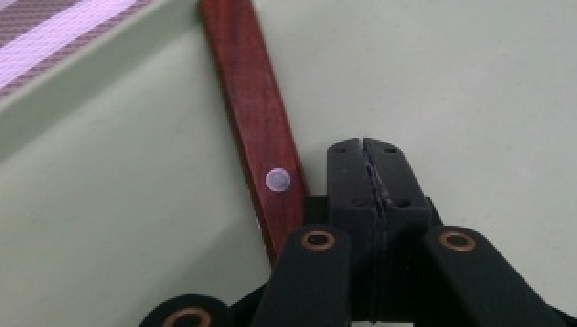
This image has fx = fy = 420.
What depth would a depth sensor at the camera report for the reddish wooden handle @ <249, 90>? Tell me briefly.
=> I'd estimate 118 mm.
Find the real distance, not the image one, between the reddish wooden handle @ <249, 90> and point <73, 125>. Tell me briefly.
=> My estimate is 48 mm.
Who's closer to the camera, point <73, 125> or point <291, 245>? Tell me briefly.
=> Point <291, 245>, I think.
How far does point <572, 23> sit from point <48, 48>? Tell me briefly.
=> Around 178 mm, point to point.
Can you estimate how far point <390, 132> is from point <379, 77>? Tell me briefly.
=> 19 mm
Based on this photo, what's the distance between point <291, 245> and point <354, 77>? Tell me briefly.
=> ~75 mm
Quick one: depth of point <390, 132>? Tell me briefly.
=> It's about 123 mm away.
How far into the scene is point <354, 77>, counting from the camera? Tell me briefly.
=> That's 129 mm.
